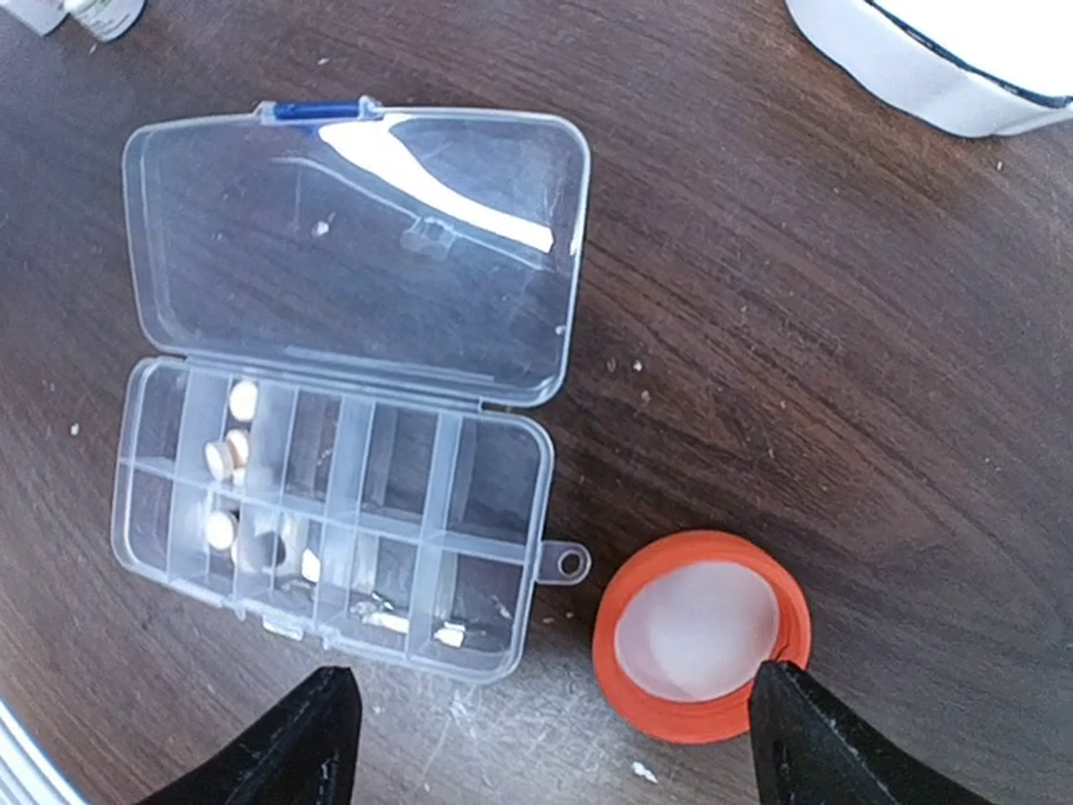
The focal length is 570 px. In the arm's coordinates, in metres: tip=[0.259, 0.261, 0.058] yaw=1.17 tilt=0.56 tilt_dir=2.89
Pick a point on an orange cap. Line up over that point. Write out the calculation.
Orange cap: at (668, 720)
Going straight down, the gripper lands at: (570, 634)
Gap right in the image ~ 0.023 m
Gap up in the image ~ -0.019 m
Image right, in the arm's axes = (cos(yaw), sin(yaw)) = (cos(1.17), sin(1.17)) = (0.390, 0.921)
Image up, in the arm's axes = (-sin(yaw), cos(yaw)) = (-0.921, 0.390)
Move = gap right * image right + gap up * image up = 0.023 * (0.390, 0.921) + (-0.019) * (-0.921, 0.390) = (0.026, 0.014) m
Goal = tip + move = (0.259, 0.261) + (0.026, 0.014) = (0.285, 0.275) m
Distance to move = sqrt(0.026**2 + 0.014**2) = 0.030 m
Lined up to begin with (within 0.02 m)? 0.030 >= 0.02, so no
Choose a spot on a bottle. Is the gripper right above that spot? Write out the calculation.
Bottle: at (113, 24)
Going straight down, the gripper lands at: (570, 634)
Gap right in the image ~ -0.206 m
Gap up in the image ~ 0.244 m
Image right, in the arm's axes = (cos(yaw), sin(yaw)) = (cos(1.17), sin(1.17)) = (0.390, 0.921)
Image up, in the arm's axes = (-sin(yaw), cos(yaw)) = (-0.921, 0.390)
Move = gap right * image right + gap up * image up = -0.206 * (0.390, 0.921) + 0.244 * (-0.921, 0.390) = (-0.305, -0.095) m
Goal = tip + move = (0.259, 0.261) + (-0.305, -0.095) = (-0.046, 0.166) m
Distance to move = sqrt((-0.305)**2 + (-0.095)**2) = 0.319 m
Lined up (within 0.02 m)? 0.319 >= 0.02, so no
